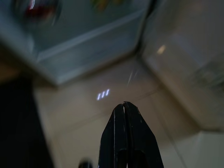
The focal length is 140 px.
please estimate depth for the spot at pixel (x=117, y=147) 6.7 centimeters.
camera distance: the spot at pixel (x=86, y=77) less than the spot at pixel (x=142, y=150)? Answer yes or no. No.
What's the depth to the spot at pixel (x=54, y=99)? 85.6 centimeters.
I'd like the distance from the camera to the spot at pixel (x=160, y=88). 84.3 centimeters.
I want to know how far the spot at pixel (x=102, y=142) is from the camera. 7.2 centimeters.
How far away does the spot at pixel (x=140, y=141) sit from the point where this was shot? 6.9 centimeters.
